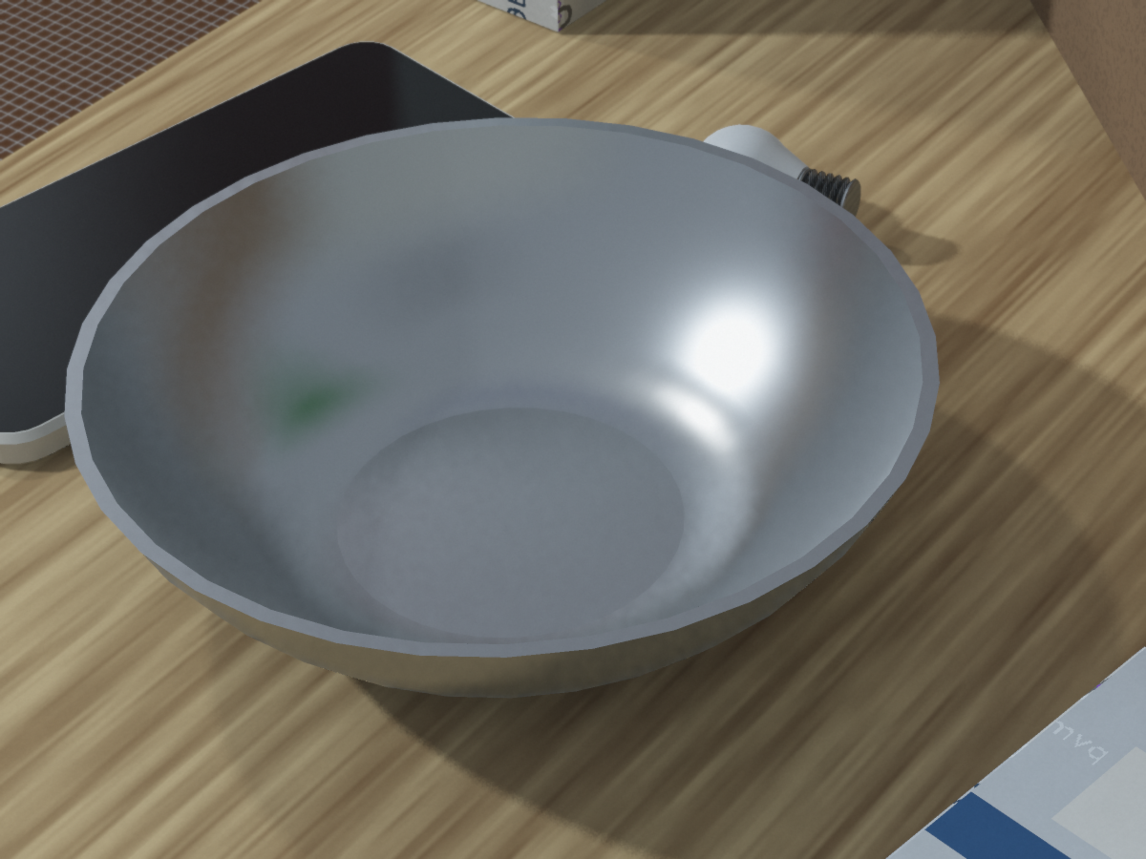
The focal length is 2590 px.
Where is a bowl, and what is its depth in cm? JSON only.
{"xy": [502, 401], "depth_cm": 52.8}
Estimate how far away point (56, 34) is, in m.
2.07
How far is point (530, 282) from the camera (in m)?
0.54
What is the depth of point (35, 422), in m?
0.52
